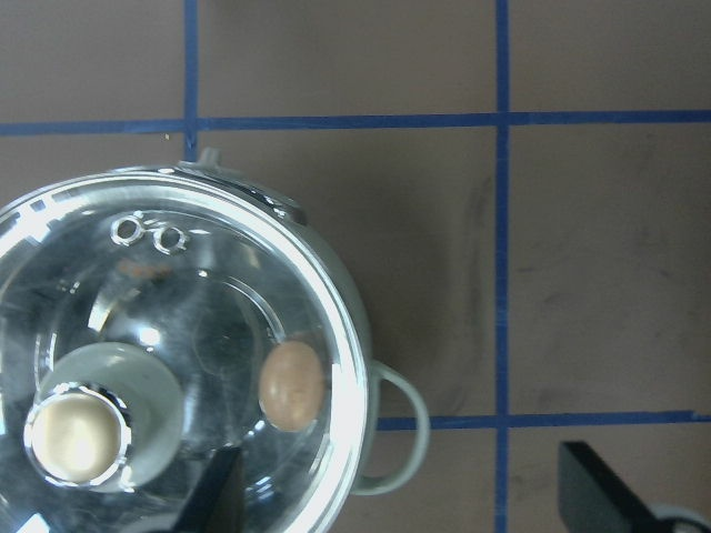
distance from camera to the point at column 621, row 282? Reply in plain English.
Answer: Looking through the camera, the point at column 621, row 282 is about 39.4 cm away.
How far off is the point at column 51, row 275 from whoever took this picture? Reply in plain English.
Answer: The depth of the point at column 51, row 275 is 28.6 cm.
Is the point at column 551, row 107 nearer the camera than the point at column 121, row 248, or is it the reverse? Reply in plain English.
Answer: Of the point at column 551, row 107 and the point at column 121, row 248, the shallower in depth is the point at column 121, row 248.
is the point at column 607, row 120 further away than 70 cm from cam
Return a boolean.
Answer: false
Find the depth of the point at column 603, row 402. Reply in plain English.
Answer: In this image, the depth of the point at column 603, row 402 is roughly 39.4 cm.
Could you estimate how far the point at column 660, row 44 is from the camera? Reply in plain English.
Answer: The point at column 660, row 44 sits 39.4 cm from the camera.
